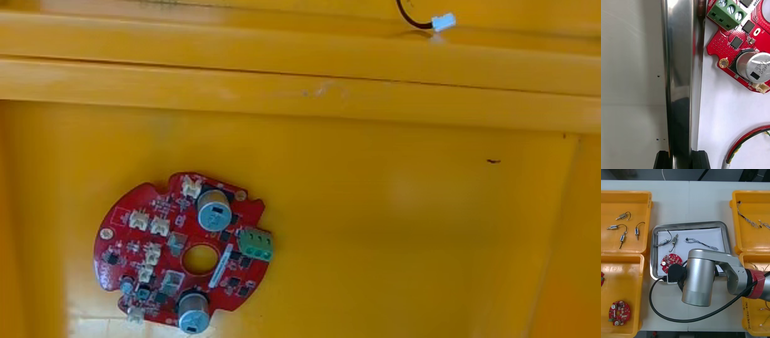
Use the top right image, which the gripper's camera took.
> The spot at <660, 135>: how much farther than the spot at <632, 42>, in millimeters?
Roughly 32 mm.
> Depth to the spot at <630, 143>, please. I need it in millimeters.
Looks like 123 mm.
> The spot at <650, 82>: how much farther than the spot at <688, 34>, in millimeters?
That's about 48 mm.
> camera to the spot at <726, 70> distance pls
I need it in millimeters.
Approximately 100 mm.
